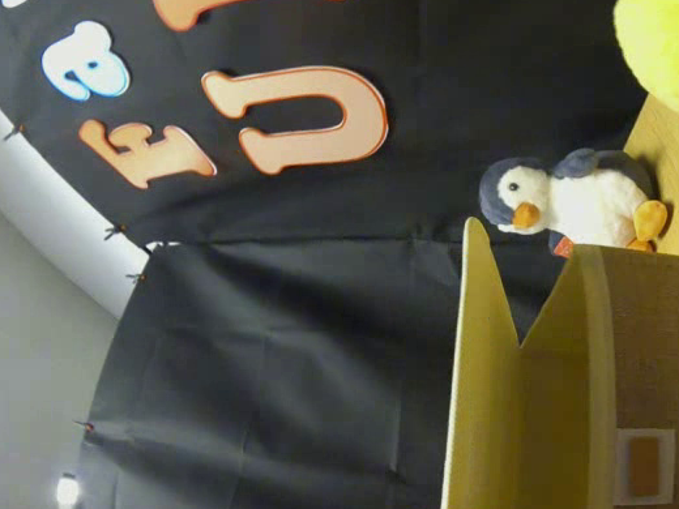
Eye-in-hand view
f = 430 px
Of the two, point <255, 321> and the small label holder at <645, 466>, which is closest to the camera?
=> small label holder at <645, 466>
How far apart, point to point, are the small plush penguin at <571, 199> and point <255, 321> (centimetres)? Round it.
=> 91
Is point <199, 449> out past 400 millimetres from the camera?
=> yes
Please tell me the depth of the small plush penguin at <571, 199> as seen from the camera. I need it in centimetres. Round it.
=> 43
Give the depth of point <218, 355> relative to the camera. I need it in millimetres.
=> 1120
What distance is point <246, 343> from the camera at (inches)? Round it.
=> 44
